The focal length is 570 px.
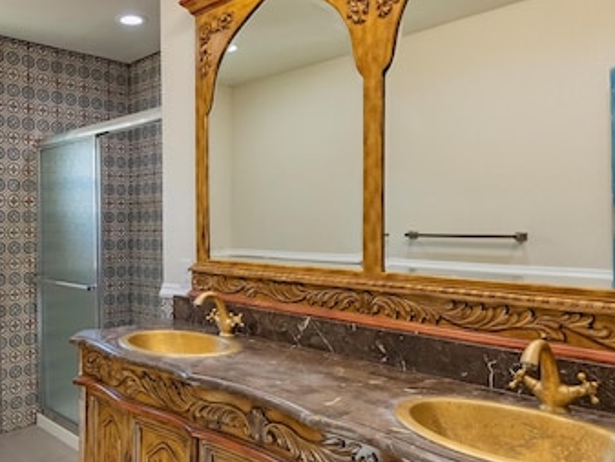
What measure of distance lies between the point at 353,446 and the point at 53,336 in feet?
9.19

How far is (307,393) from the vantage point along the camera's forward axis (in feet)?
4.41

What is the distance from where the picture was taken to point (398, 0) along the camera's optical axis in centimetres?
172

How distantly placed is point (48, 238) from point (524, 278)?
286cm

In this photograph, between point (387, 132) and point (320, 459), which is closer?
point (320, 459)

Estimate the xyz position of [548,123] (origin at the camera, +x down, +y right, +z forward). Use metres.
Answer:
(-0.26, 0.58, 1.54)

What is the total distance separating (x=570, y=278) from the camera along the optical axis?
4.78 feet

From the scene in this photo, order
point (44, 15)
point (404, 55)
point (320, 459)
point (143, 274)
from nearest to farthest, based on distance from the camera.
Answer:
point (320, 459), point (404, 55), point (44, 15), point (143, 274)

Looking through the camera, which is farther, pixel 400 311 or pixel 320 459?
pixel 400 311

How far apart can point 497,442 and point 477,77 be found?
948mm

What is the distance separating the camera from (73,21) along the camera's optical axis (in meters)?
3.05

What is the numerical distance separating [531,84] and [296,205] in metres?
0.81

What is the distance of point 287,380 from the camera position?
145cm

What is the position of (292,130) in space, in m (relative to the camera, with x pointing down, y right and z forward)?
(-0.36, -0.06, 2.06)

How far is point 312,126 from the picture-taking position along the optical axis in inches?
78.3

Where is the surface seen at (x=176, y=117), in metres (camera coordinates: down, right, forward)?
(-0.49, -0.57, 2.38)

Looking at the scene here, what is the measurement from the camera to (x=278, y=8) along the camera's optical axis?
2040 millimetres

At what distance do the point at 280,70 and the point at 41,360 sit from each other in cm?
254

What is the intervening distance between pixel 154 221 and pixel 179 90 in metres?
1.37

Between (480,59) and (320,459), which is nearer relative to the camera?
(320,459)

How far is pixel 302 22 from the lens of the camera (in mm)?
1985

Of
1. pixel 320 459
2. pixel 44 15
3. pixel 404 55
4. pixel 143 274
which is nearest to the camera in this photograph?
pixel 320 459

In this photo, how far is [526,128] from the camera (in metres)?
1.58
